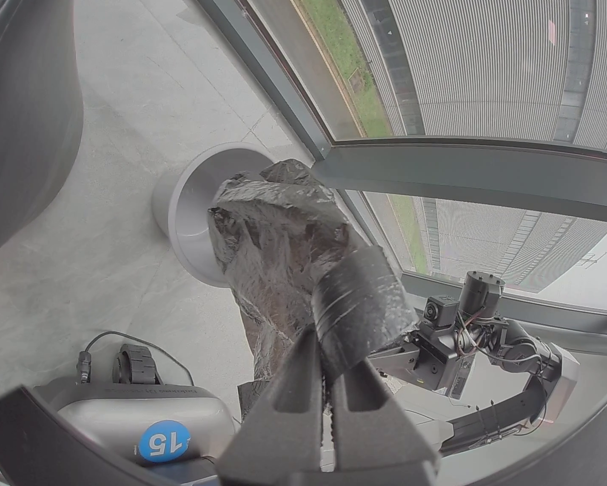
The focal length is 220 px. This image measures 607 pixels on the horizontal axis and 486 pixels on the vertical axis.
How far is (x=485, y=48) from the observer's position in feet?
0.753

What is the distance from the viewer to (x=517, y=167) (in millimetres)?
363

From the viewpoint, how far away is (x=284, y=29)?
1.291ft

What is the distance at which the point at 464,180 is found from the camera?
1.413ft

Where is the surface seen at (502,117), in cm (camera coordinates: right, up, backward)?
(46.0, 27.6, -33.7)

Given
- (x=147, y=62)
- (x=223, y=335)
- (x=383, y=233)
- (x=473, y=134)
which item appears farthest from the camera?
(x=383, y=233)

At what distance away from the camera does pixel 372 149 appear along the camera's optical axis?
2.039 ft

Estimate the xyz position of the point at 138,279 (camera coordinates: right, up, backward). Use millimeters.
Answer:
(-364, -90, -430)

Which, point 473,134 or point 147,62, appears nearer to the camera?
point 147,62

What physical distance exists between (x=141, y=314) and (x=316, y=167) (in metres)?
0.670

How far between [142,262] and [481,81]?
826 mm

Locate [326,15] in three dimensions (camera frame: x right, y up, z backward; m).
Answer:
(0.039, 0.485, -0.321)

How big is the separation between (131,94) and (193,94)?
0.454 feet

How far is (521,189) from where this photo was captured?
13.80 inches

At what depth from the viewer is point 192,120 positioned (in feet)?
1.383

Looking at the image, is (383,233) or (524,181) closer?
(524,181)

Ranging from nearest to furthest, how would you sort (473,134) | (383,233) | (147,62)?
(147,62) → (473,134) → (383,233)

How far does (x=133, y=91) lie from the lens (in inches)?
12.27

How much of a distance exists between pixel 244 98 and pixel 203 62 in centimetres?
14.1

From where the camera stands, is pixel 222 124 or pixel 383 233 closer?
pixel 222 124

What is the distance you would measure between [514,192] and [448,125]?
237mm

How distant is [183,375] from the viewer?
563mm

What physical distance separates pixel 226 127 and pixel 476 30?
586 millimetres
